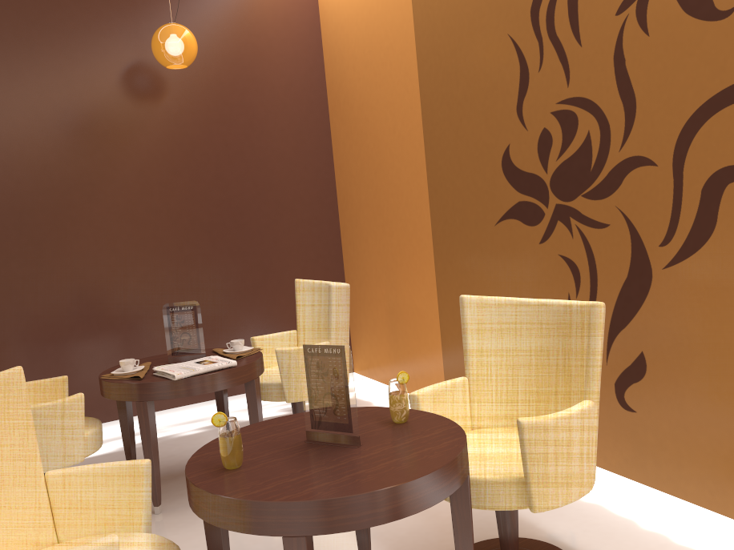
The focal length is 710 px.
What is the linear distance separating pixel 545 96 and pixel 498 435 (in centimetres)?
164

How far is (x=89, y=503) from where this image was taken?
226 cm

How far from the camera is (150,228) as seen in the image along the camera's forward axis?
524 cm

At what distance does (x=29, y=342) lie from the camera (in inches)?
191

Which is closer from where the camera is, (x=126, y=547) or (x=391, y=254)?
(x=126, y=547)

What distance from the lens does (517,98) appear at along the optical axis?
3.60 m

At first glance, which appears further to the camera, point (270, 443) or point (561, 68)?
point (561, 68)

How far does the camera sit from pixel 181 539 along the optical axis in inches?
128

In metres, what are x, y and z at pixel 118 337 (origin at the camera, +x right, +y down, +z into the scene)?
(-1.79, 0.45, 5.15)

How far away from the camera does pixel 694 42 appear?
103 inches

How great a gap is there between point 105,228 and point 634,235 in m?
3.66

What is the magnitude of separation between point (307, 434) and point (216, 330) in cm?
333

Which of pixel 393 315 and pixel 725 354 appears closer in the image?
pixel 725 354

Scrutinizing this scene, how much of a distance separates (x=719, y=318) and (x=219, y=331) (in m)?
3.78

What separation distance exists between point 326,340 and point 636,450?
1700 mm

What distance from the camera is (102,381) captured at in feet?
12.0

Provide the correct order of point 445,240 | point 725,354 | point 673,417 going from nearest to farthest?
1. point 725,354
2. point 673,417
3. point 445,240

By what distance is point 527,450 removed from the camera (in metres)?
2.31

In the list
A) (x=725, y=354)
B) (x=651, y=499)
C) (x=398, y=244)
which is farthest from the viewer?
(x=398, y=244)

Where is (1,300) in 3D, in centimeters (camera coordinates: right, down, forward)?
(-242, 17, 475)

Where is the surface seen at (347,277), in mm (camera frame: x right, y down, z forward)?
(-162, 20, 5900)

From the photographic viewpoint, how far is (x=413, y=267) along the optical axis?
15.8ft

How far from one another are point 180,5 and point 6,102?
1435 millimetres
